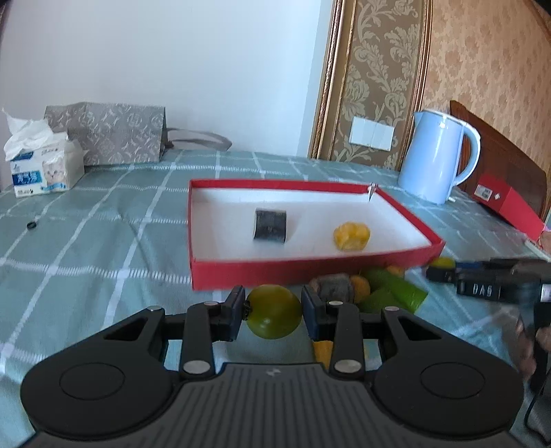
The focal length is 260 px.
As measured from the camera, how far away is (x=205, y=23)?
0.577 m

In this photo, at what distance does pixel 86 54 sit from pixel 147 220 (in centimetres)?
73.5

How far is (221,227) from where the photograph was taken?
1.009 feet

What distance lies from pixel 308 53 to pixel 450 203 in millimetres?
637

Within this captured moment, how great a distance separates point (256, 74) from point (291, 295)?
2.521 feet

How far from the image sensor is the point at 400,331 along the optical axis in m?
0.076

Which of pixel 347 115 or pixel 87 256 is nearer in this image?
pixel 87 256

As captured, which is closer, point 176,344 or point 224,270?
point 176,344

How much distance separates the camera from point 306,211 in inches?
14.96

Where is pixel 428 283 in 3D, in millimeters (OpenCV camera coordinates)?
(190, 65, 271)

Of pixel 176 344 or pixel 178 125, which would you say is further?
pixel 178 125

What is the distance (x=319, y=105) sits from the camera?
70.0 centimetres

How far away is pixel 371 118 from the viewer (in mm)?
758

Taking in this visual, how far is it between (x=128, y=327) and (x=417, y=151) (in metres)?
0.688

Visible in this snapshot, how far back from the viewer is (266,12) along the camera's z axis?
0.594 meters

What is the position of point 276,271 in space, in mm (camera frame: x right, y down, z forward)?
(3, 35, 218)

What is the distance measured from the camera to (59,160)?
0.300 m

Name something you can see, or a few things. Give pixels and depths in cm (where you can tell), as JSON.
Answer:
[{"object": "tissue pack", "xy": [43, 169]}, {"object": "patterned paper bag", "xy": [110, 133], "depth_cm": 42.3}]
